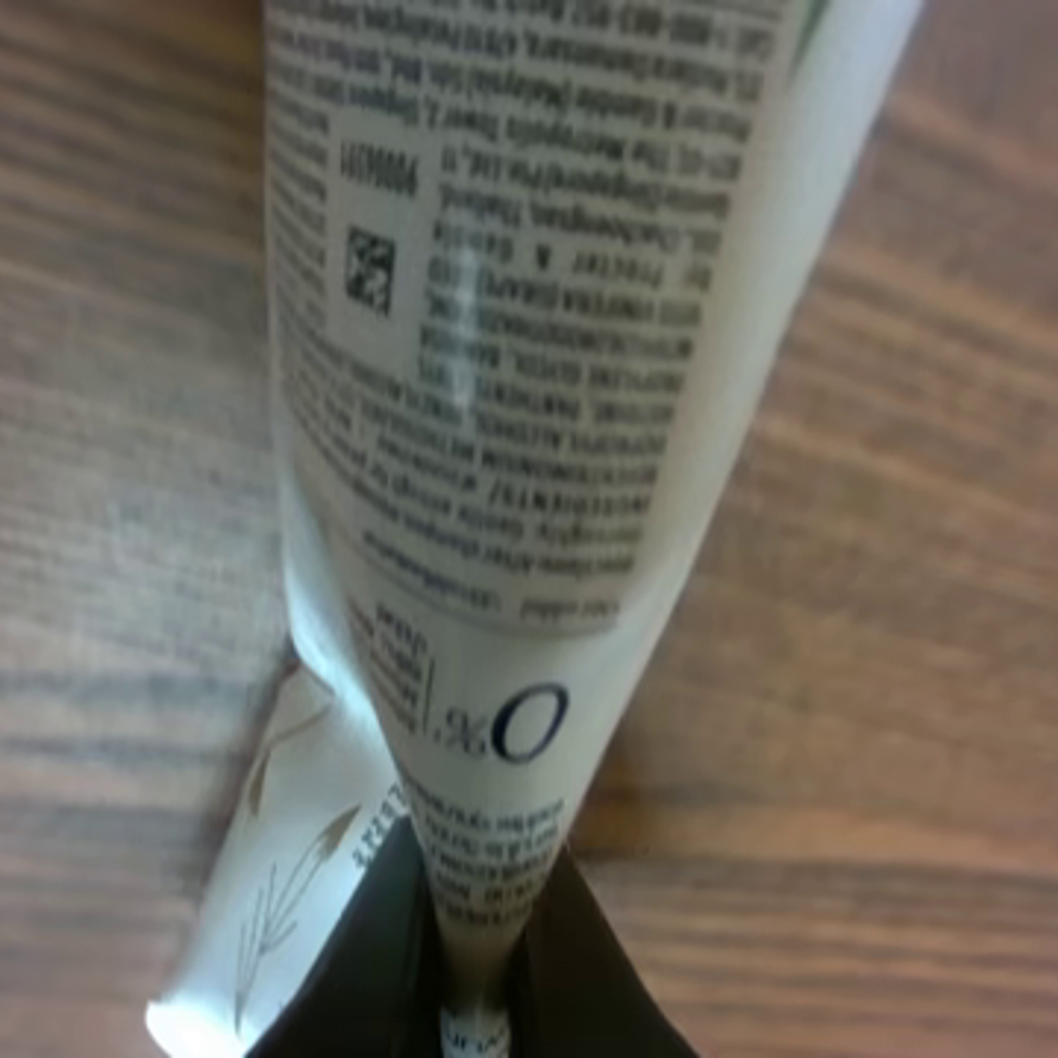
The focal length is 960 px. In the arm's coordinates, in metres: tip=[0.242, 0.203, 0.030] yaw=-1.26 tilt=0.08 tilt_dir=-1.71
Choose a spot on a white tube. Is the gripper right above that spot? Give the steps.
White tube: pixel (562, 163)
Going straight down, the gripper lands at: (471, 874)
Error right in the picture ≈ 0.008 m
Error up in the picture ≈ 0.066 m
Picture right, in the arm's axes = (cos(yaw), sin(yaw)) = (cos(-1.26), sin(-1.26)) = (0.306, -0.952)
Picture up, in the arm's axes = (-sin(yaw), cos(yaw)) = (0.952, 0.306)
Move = error right × picture right + error up × picture up = 0.008 × (0.306, -0.952) + 0.066 × (0.952, 0.306) = (0.065, 0.013) m
New position = tip + move = (0.242, 0.203) + (0.065, 0.013) = (0.307, 0.216) m
Length of the move = √(0.065² + 0.013²) = 0.066 m
Lined up (within 0.02 m)? 0.066 ≥ 0.02, so no
